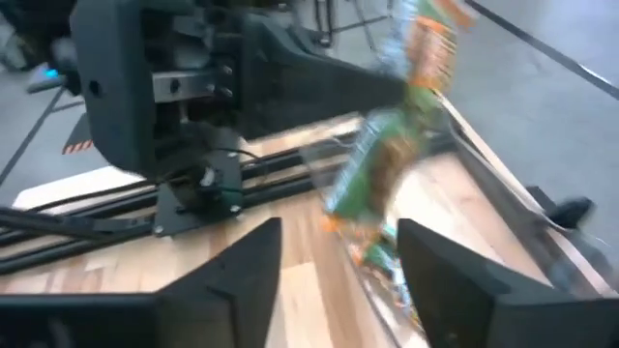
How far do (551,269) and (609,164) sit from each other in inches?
54.88

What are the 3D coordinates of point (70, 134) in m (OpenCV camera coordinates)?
(-1.760, -0.293, 2.267)

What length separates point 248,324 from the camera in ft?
0.22

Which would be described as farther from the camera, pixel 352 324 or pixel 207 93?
pixel 352 324

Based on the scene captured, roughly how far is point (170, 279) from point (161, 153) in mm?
334

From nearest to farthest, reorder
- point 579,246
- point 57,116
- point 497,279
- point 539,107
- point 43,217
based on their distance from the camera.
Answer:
1. point 497,279
2. point 579,246
3. point 43,217
4. point 539,107
5. point 57,116

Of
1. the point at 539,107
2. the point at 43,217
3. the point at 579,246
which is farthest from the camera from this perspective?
the point at 539,107

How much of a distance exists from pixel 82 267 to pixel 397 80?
1.585 ft

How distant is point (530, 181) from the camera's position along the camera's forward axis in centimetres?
128.8

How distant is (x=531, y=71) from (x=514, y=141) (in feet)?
2.02

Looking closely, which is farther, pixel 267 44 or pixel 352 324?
pixel 352 324

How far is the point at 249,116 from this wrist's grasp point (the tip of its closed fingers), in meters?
0.07

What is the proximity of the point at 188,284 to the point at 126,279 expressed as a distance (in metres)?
0.42

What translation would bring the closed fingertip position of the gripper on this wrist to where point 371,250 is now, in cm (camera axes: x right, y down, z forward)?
(5.5, 6.3, 22.4)

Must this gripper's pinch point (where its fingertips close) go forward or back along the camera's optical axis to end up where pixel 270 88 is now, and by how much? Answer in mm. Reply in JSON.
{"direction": "forward", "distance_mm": 37}

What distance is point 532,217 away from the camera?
0.33m

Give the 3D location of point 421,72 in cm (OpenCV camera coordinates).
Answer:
(5.4, -5.0, 15.0)

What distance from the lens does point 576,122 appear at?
4.754 ft

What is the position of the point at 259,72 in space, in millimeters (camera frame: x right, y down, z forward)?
(-23, -47, 142)

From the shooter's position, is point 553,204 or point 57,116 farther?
point 57,116

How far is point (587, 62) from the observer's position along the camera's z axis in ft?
5.60

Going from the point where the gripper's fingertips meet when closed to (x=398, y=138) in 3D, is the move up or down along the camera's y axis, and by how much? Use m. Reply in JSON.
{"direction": "up", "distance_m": 0.037}

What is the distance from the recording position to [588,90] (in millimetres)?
1570

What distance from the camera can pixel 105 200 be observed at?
0.47 m

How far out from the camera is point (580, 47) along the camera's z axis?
70.92 inches

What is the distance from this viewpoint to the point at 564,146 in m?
1.37

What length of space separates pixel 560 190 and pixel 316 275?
1.33 metres
